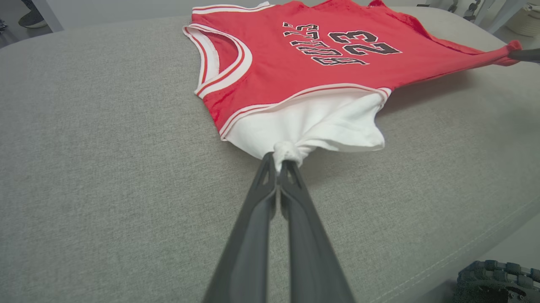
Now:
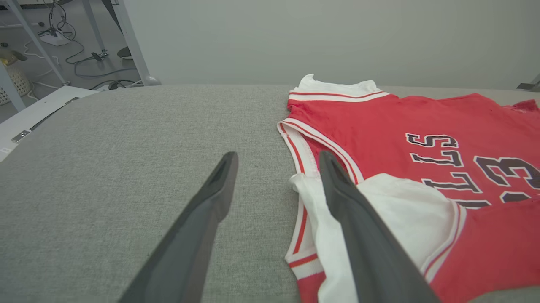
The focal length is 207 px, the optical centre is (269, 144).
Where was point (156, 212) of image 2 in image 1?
[97, 104]
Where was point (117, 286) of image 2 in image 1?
[77, 147]
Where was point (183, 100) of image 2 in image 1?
[102, 32]
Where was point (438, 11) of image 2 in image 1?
out of view
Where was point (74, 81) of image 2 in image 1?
out of view
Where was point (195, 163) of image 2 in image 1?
[122, 71]
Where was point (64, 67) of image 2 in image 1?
out of view
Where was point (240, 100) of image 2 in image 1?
[157, 26]
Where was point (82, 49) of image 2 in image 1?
out of view
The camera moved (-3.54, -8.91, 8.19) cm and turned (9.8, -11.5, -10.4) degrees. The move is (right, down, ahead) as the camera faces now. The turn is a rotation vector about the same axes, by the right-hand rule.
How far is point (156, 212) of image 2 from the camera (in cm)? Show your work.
Match in image 1: (97, 104)
Lens distortion: too large to triangulate
Estimated depth ≈ 17.1 cm
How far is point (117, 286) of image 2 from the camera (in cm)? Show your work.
Match in image 1: (77, 147)
Lens distortion: too large to triangulate
Estimated depth ≈ 13.4 cm
